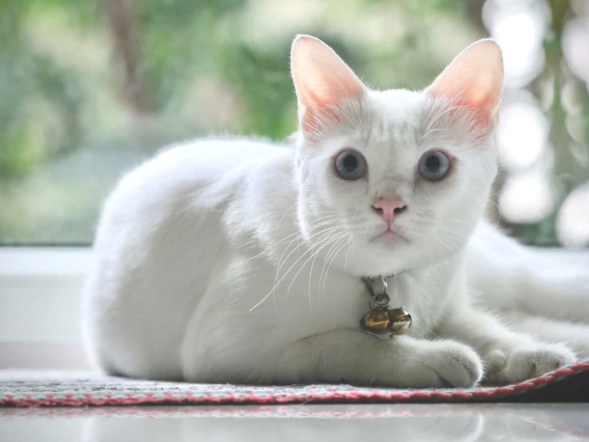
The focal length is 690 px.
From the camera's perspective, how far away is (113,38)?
224 centimetres

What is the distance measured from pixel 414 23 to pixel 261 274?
4.30 ft

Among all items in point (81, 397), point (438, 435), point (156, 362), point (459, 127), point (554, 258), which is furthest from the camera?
point (554, 258)

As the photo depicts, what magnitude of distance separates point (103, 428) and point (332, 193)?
53 centimetres

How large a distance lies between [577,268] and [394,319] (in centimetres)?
78

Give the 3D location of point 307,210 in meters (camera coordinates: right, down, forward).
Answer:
(0.02, -0.02, 1.21)

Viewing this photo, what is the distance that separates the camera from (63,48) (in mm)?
2220

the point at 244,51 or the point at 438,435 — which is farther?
the point at 244,51

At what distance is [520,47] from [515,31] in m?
0.06

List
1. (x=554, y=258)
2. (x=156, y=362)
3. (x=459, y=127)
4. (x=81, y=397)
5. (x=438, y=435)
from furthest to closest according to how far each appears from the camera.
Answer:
1. (x=554, y=258)
2. (x=156, y=362)
3. (x=459, y=127)
4. (x=81, y=397)
5. (x=438, y=435)

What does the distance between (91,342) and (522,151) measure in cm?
149

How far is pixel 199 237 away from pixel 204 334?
224mm

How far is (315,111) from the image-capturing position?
1.27 m

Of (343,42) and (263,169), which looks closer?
(263,169)

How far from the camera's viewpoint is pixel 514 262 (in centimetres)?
173

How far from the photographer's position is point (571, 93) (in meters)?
2.28

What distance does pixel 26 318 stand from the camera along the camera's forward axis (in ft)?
6.97

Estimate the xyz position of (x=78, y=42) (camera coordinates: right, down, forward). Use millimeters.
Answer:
(-690, -570, 2222)

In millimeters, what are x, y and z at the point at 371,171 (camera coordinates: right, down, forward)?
(125, -81, 1126)

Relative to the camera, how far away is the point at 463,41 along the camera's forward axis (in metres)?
2.25

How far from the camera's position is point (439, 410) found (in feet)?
3.04

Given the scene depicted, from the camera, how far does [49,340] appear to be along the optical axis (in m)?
2.10

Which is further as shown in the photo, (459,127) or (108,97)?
(108,97)
